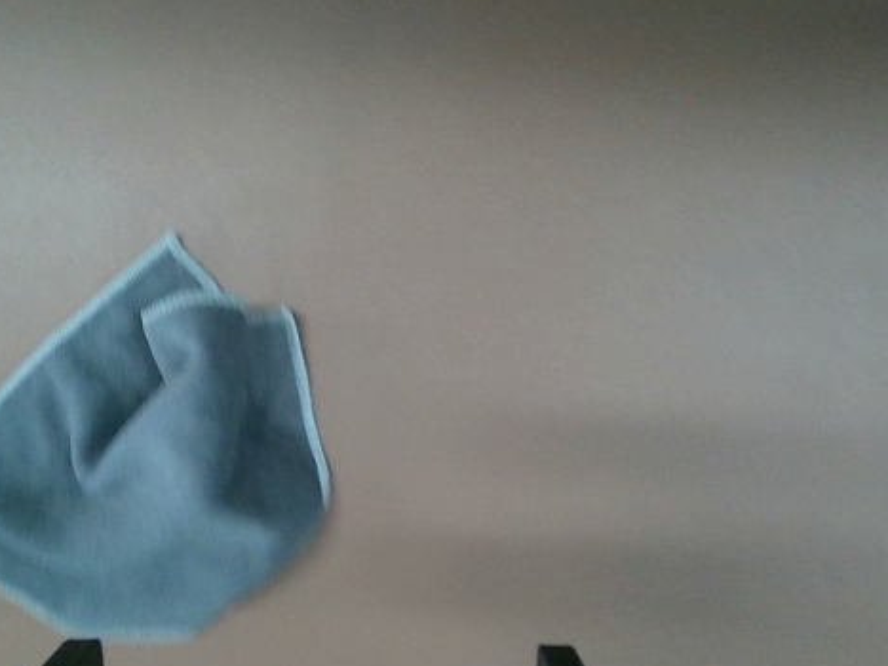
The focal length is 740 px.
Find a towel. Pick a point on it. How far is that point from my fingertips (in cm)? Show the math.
Where the fingertips would meet: at (327, 661), depth ≈ 16.4 cm
Towel: at (139, 476), depth ≈ 38.5 cm
Ahead = object depth - fingertip depth = 38.5 - 16.4 = 22.1 cm
Right of the fingertips ≈ -11.3 cm
Down from the fingertips ≈ -1.6 cm
Straight-line distance = sqrt(ahead^2 + right^2 + down^2) = sqrt(22.1^2 + (-11.3)^2 + (-1.6)^2) = 24.9 cm
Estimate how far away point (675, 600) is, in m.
0.418
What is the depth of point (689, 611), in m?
0.418
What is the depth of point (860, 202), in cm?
39.3
